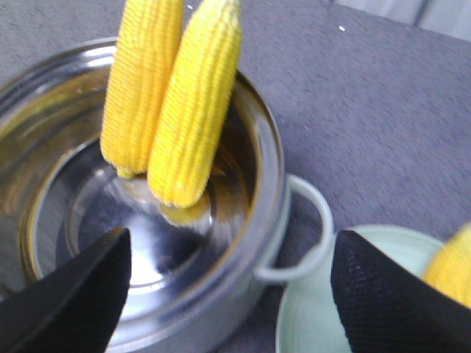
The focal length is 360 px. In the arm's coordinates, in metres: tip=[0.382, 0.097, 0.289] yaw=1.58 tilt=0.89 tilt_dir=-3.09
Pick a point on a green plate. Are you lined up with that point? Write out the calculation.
Green plate: pixel (310, 327)
Spot straight below the gripper: (245, 330)
Offset right in the picture ≈ 0.054 m
Offset up in the picture ≈ 0.002 m
Picture right, in the arm's axes = (cos(yaw), sin(yaw)) = (cos(1.58), sin(1.58)) = (-0.009, 1.000)
Picture up, in the arm's axes = (-sin(yaw), cos(yaw)) = (-1.000, -0.009)
Move = offset right × picture right + offset up × picture up = 0.054 × (-0.009, 1.000) + 0.002 × (-1.000, -0.009) = (-0.002, 0.054) m
New position = tip + move = (0.382, 0.097) + (-0.002, 0.054) = (0.380, 0.151) m
Length of the move = √((-0.002)² + 0.054²) = 0.054 m
Lined up (within 0.02 m)? 0.054 ≥ 0.02, so no
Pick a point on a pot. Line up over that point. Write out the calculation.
Pot: pixel (203, 257)
Spot straight below the gripper: (245, 330)
Offset right in the picture ≈ -0.034 m
Offset up in the picture ≈ 0.050 m
Picture right, in the arm's axes = (cos(yaw), sin(yaw)) = (cos(1.58), sin(1.58)) = (-0.009, 1.000)
Picture up, in the arm's axes = (-sin(yaw), cos(yaw)) = (-1.000, -0.009)
Move = offset right × picture right + offset up × picture up = -0.034 × (-0.009, 1.000) + 0.050 × (-1.000, -0.009) = (-0.050, -0.034) m
New position = tip + move = (0.382, 0.097) + (-0.050, -0.034) = (0.332, 0.063) m
Length of the move = √((-0.050)² + (-0.034)²) = 0.060 m
Already lined up (within 0.02 m)? 0.060 ≥ 0.02, so no
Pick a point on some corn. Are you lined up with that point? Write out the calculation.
Corn: pixel (149, 37)
Spot straight below the gripper: (245, 330)
Offset right in the picture ≈ -0.064 m
Offset up in the picture ≈ 0.174 m
Picture right, in the arm's axes = (cos(yaw), sin(yaw)) = (cos(1.58), sin(1.58)) = (-0.009, 1.000)
Picture up, in the arm's axes = (-sin(yaw), cos(yaw)) = (-1.000, -0.009)
Move = offset right × picture right + offset up × picture up = -0.064 × (-0.009, 1.000) + 0.174 × (-1.000, -0.009) = (-0.173, -0.066) m
New position = tip + move = (0.382, 0.097) + (-0.173, -0.066) = (0.209, 0.031) m
Length of the move = √((-0.173)² + (-0.066)²) = 0.185 m
Lined up (within 0.02 m)? 0.185 ≥ 0.02, so no
